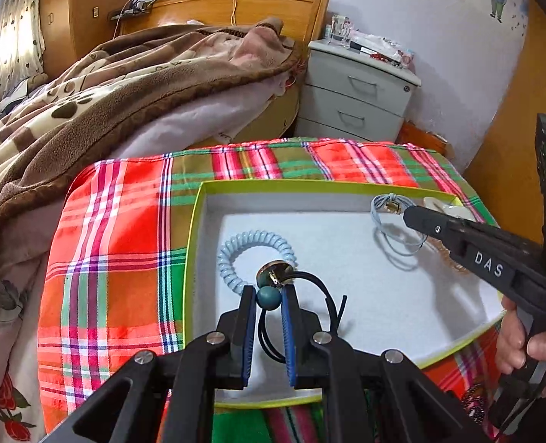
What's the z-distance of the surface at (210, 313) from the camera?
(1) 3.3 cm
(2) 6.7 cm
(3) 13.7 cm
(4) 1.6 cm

3

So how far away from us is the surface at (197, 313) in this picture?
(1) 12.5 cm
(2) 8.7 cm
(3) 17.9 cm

1

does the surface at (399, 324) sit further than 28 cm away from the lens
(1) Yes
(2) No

2

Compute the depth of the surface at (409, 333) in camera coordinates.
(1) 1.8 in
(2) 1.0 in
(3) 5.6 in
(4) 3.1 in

3

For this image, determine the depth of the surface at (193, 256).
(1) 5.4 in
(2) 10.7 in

1

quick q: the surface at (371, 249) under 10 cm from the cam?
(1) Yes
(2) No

2

